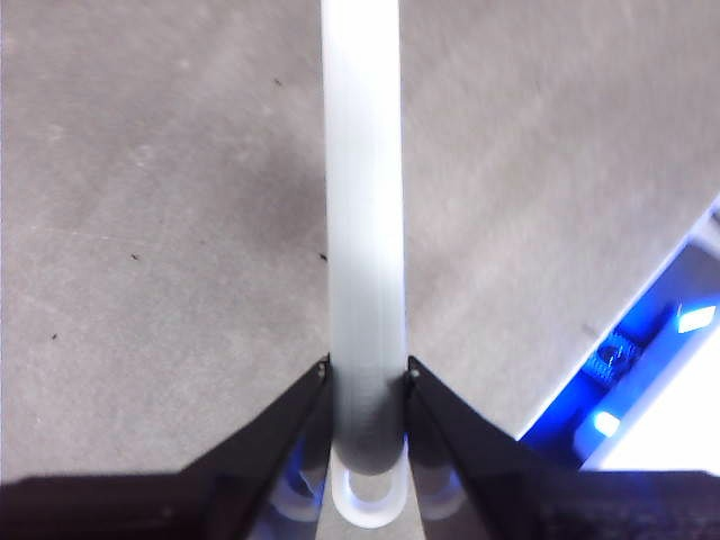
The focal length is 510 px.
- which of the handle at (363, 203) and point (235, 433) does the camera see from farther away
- The handle at (363, 203)
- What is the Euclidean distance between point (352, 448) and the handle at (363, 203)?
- 5.5 cm
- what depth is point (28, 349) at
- 33.2 cm
